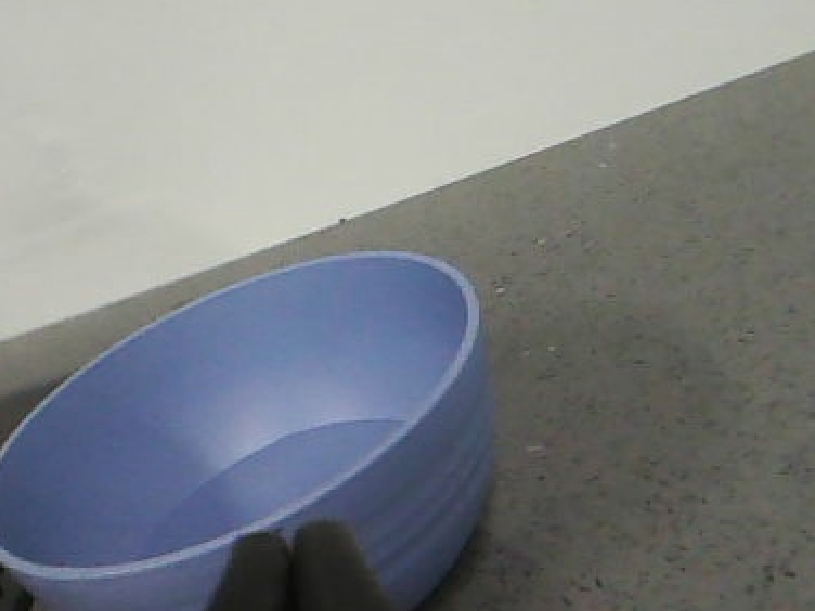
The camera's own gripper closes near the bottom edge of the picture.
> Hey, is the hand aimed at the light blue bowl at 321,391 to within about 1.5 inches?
no
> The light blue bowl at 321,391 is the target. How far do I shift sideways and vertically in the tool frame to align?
Move the gripper 0.012 metres to the right and 0.080 metres down.
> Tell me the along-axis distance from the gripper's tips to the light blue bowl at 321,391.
Looks like 0.234 metres.
